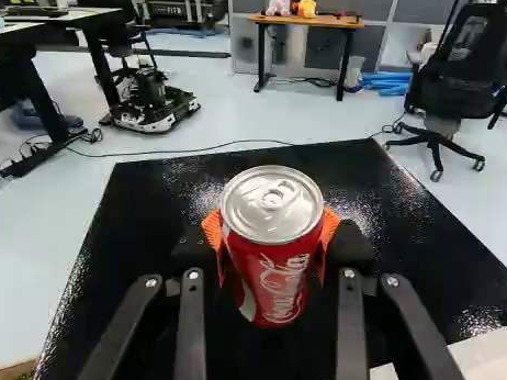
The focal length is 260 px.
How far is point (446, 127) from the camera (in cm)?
180.1
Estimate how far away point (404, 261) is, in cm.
29.3
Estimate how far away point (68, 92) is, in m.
2.694
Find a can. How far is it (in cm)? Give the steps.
Pixel: (270, 202)
Endpoints: (226, 246), (317, 246)
Size in pixels = 317 − 226 = 91 px
True size ≈ 4.7 cm
Distance = focal length × true size / size in pixels = 260 × 4.7 / 91 = 13.4 cm
